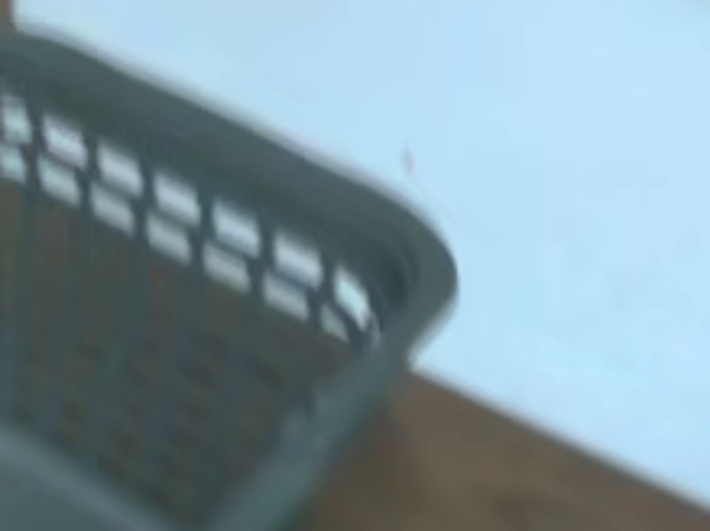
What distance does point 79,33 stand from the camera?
846mm

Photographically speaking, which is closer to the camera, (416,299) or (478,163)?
(416,299)

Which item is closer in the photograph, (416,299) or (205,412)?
(416,299)

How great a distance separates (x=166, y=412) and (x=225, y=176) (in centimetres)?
15.3

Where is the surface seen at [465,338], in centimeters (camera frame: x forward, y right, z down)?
(83.1, 8.5, 5.8)

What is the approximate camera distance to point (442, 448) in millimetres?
791

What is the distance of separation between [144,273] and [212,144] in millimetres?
88

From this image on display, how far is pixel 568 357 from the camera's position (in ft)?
2.628

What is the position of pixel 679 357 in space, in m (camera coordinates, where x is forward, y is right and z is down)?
(0.766, 0.232, 0.067)

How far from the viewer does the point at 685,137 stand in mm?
699

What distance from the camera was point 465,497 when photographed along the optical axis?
2.473ft

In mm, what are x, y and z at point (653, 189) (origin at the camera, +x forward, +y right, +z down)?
(722, 200, -51)

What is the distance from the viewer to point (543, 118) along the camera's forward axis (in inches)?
28.78

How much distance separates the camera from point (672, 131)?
27.60 inches

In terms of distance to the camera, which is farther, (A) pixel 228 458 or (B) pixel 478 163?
(B) pixel 478 163

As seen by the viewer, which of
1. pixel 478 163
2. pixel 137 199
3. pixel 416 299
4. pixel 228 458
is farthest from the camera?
pixel 478 163

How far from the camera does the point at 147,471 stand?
603 millimetres

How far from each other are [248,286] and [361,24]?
0.301m

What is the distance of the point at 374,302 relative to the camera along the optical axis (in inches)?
18.51

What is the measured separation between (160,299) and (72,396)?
0.102 meters

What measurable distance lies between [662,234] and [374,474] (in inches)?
10.27

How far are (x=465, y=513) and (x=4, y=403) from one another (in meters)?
0.323

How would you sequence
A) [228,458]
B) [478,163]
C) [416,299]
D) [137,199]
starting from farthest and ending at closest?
[478,163]
[228,458]
[137,199]
[416,299]
